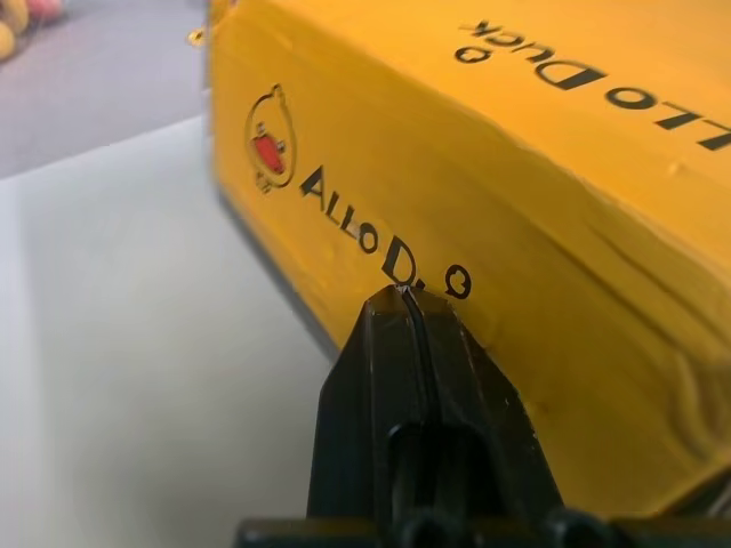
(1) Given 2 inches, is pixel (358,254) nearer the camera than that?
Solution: no
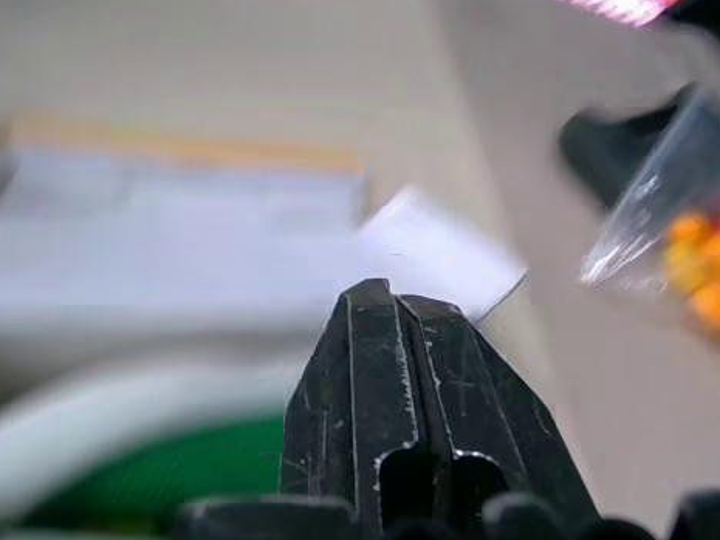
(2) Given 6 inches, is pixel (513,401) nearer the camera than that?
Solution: yes
